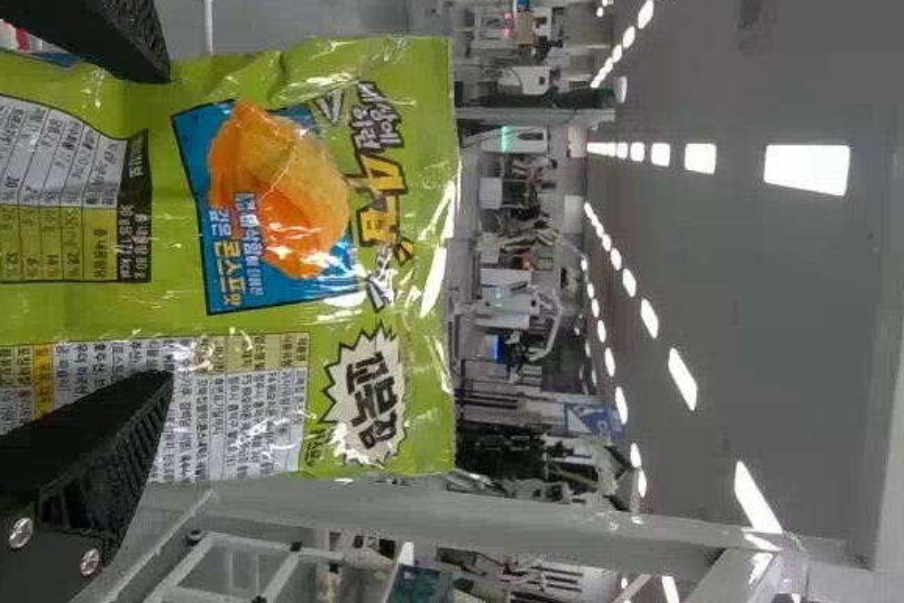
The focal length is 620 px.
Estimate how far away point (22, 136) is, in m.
0.17
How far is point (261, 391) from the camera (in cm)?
19.4
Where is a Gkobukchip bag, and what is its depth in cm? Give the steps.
Location: (233, 227)
Endpoints: (177, 480), (181, 63)
Apparent span = √((181 − 177)² + (480 − 63)²) = 417 px
Real span ≈ 13.3 cm
Depth = focal length × real span ÷ apparent span = 620 × 13.3 ÷ 417 = 19.8 cm
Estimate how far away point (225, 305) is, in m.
0.18
